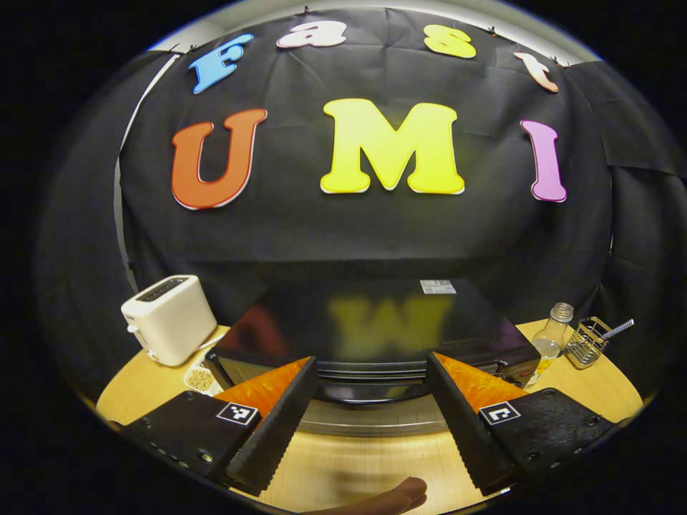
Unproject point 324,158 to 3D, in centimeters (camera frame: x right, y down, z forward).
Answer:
(-4.7, -24.2, 45.1)

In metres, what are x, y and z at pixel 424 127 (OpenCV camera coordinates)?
(0.169, -0.333, 0.411)

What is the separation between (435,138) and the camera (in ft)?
1.360

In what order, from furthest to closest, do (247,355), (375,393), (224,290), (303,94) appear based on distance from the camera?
1. (224,290)
2. (303,94)
3. (247,355)
4. (375,393)

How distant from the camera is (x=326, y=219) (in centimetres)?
48.0

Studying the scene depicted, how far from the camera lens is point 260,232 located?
0.494 metres

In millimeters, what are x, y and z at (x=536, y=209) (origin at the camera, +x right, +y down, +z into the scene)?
(468, -142, 403)

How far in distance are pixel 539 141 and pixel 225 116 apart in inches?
32.24

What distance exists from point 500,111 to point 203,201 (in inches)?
30.81

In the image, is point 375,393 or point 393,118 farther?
point 393,118

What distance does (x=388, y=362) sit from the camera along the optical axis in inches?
6.26

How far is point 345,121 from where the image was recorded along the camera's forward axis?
0.427m

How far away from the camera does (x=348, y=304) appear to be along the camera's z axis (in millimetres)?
262

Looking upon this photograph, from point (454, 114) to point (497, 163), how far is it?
168mm

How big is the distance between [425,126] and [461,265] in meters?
0.370

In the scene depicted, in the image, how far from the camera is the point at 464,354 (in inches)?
5.98

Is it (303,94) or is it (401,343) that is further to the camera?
(303,94)

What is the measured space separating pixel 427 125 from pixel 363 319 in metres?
0.478

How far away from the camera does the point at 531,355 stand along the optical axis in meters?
0.128

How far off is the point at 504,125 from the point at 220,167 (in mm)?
710

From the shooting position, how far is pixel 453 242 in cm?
45.9

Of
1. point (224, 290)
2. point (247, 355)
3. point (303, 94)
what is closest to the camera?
point (247, 355)

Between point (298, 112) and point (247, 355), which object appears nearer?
point (247, 355)
